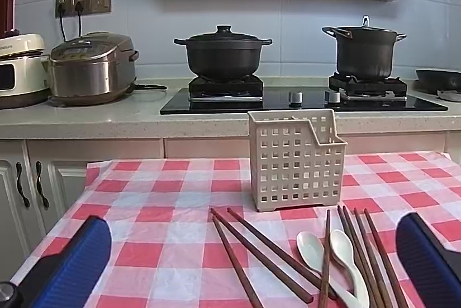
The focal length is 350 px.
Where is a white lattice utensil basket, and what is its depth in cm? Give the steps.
Pixel: (297, 150)
Endpoints: (250, 161), (344, 157)
Apparent size = sqrt((344 - 250)^2 + (161 - 157)^2) = 94 px
Real size ≈ 14.9 cm
Depth = focal length * real size / apparent size = 350 * 14.9 / 94 = 55.5 cm
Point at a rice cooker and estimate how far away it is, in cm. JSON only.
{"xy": [14, 70], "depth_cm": 90.9}
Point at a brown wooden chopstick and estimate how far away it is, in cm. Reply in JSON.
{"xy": [272, 267], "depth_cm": 38.6}
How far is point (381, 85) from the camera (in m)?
1.02
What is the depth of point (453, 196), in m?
0.56
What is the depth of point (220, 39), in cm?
95.9
